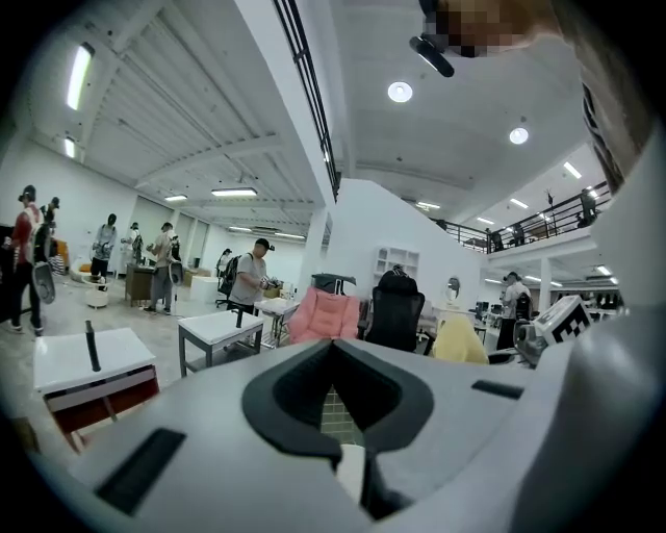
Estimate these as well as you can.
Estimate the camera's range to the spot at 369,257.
Around 361 centimeters.
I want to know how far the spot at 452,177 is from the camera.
Around 533 centimeters.
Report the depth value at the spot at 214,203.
Around 390 centimeters.
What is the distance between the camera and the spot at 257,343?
Around 144 centimeters.
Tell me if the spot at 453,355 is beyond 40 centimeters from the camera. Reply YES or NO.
NO.
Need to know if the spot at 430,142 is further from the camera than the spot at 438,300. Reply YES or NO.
YES.
